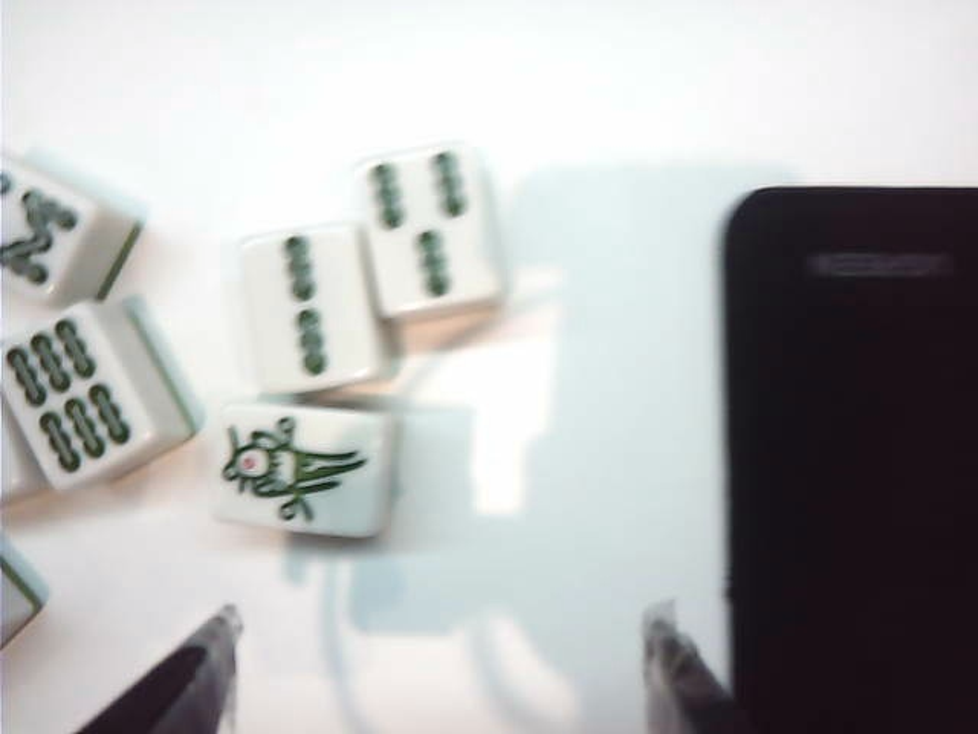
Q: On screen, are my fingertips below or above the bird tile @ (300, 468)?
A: Below.
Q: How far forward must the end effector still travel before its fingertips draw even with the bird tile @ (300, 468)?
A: Around 0.081 m.
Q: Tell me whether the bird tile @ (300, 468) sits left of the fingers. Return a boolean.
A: True
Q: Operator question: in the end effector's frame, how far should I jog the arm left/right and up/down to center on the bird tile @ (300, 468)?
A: 0.044 m left, 0.032 m down.
